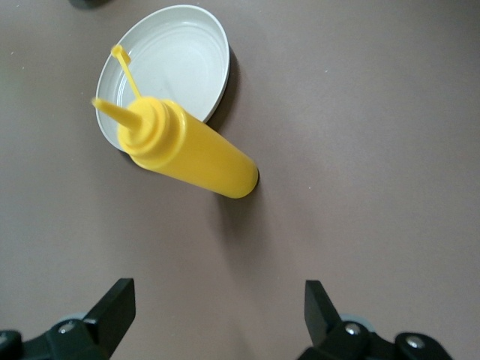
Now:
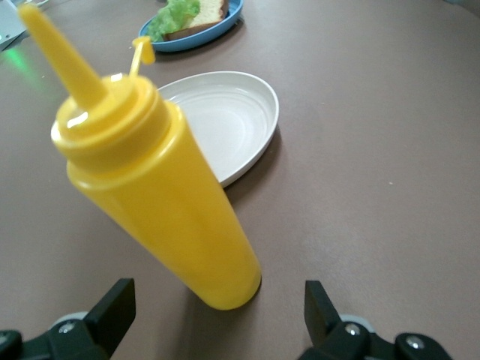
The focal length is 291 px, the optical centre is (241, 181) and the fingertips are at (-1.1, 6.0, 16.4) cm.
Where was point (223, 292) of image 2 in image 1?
[238, 188]
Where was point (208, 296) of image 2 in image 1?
[230, 193]
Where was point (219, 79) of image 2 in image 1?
[163, 17]
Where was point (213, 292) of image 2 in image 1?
[232, 190]
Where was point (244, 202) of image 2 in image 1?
[227, 123]
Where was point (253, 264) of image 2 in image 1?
[250, 165]
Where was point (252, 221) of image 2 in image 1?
[238, 134]
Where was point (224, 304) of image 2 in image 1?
[240, 194]
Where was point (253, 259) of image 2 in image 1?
[249, 162]
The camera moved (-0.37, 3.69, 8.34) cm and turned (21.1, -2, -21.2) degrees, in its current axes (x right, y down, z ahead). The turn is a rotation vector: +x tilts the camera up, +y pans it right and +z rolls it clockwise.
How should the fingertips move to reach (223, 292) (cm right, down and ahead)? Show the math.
Match in image 1: (238, 188)
Lens distortion: small
With the camera's turn undone = (238, 188) rotated by (-21.1, 2, 21.2) degrees = (225, 299)
Shift in y = 299 − 292 = 7 px, too small to triangulate
Depth ≈ 16.8 cm
Right of the camera = (x − centre x) × depth / focal length = (223 − 241) × 16.8 / 291 = -1.0 cm
Down from the camera = (y − centre y) × depth / focal length = (292 − 181) × 16.8 / 291 = 6.4 cm
From the fingertips = (right, down, depth) − fingertips = (-1.0, 6.4, 16.8) − (-1.1, 6.0, 16.4) = (0.1, 0.4, 0.4) cm
If I closed now, would that point be between the fingertips? yes
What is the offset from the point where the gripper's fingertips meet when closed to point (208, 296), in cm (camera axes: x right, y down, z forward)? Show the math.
Match in image 1: (230, 193)
Lens distortion: small
With the camera's turn undone = (230, 193) rotated by (-21.1, 2, 21.2) degrees = (215, 301)
Shift in x = 215 − 208 = 7 px, too small to triangulate
Depth ≈ 17.2 cm
Right of the camera = (x − centre x) × depth / focal length = (208 − 241) × 17.2 / 291 = -2.0 cm
Down from the camera = (y − centre y) × depth / focal length = (296 − 181) × 17.2 / 291 = 6.8 cm
From the fingertips = (right, down, depth) − fingertips = (-2.0, 6.8, 17.2) − (-1.1, 6.0, 16.4) = (-0.9, 0.8, 0.8) cm
If I closed now, would that point be between the fingertips? maybe
